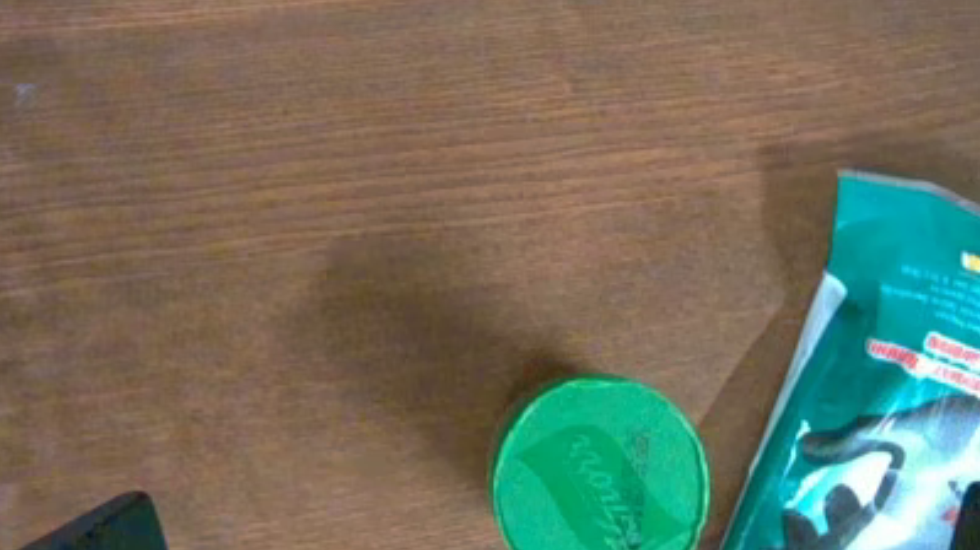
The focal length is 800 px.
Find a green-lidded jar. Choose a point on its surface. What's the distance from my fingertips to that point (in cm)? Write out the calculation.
Where the fingertips would meet: pixel (556, 534), depth ≈ 9.5 cm
Green-lidded jar: pixel (598, 462), depth ≈ 24.4 cm
Ahead = object depth - fingertip depth = 24.4 - 9.5 = 14.9 cm
Right of the fingertips ≈ 1.1 cm
Down from the fingertips ≈ 3.1 cm
Distance = sqrt(ahead^2 + right^2 + down^2) = sqrt(14.9^2 + 1.1^2 + 3.1^2) = 15.3 cm
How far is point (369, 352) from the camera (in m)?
0.319
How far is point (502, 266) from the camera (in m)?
0.330
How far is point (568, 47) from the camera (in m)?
0.350
